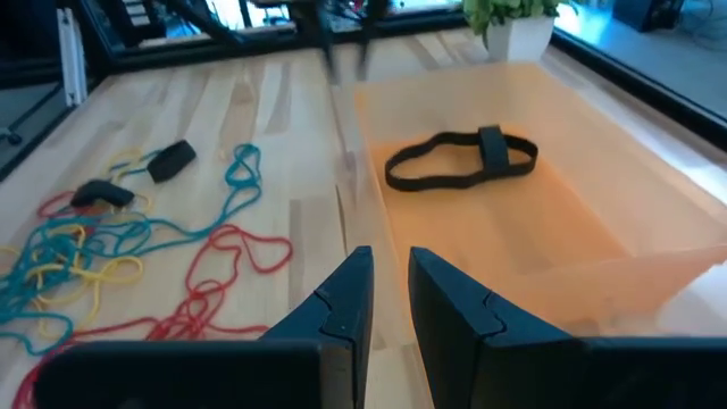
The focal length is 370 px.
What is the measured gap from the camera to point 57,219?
340 millimetres

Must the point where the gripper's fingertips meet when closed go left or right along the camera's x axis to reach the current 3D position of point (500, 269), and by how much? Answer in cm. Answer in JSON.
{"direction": "right", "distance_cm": 8.8}

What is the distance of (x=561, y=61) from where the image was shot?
0.52m

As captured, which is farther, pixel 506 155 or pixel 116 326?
pixel 506 155

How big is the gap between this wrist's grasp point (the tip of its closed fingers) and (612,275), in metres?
0.15

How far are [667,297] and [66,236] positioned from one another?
43.7 centimetres

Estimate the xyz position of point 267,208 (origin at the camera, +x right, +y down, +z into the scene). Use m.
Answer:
(-0.085, 0.006, 0.336)

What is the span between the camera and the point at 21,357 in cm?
24.2

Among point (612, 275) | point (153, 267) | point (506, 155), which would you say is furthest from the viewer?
point (506, 155)

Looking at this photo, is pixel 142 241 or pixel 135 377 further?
pixel 142 241

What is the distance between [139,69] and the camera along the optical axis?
637mm

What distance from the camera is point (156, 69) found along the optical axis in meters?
0.64

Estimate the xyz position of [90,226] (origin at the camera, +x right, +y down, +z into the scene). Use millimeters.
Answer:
(-244, 22, 330)

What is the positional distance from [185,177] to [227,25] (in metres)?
0.40

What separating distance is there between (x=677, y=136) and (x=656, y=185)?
175mm

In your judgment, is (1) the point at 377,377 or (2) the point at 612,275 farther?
(1) the point at 377,377

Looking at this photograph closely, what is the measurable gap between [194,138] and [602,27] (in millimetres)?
3699

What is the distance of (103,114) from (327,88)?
319 millimetres

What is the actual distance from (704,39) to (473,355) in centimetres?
380.2

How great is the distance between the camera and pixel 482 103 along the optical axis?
0.39 m

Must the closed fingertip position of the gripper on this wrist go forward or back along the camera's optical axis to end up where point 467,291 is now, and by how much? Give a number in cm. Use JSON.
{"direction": "back", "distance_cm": 3.2}

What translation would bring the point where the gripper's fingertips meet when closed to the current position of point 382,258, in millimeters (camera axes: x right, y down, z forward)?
(5, 24, 172)

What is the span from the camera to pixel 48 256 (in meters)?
0.29

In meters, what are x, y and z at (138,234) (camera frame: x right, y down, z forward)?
(-0.195, 0.028, 0.321)

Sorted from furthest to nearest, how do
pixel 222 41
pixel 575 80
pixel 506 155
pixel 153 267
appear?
pixel 222 41 → pixel 575 80 → pixel 506 155 → pixel 153 267

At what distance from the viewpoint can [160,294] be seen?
27.2 centimetres

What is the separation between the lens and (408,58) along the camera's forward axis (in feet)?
1.89
